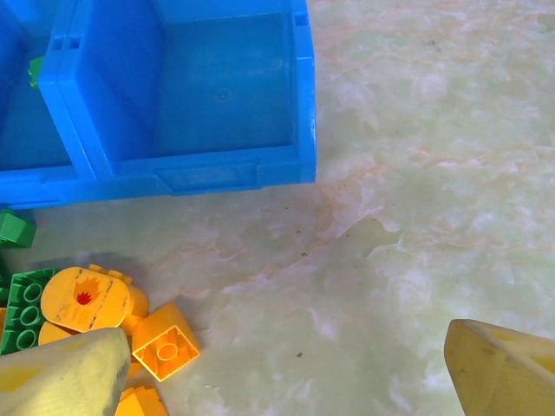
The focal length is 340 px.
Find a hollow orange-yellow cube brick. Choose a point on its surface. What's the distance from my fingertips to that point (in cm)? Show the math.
Where the fingertips would meet: pixel (286, 340), depth ≈ 9.3 cm
Hollow orange-yellow cube brick: pixel (165, 346), depth ≈ 21.9 cm
Forward = object depth - fingertip depth = 21.9 - 9.3 = 12.6 cm
Right of the fingertips ≈ -7.7 cm
Down from the fingertips ≈ 5.3 cm
Distance = √(forward² + right² + down²) = √(12.6² + (-7.7)² + 5.3²) = 15.7 cm
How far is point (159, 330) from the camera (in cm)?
21.7
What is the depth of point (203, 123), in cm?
31.4
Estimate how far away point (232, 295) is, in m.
0.252
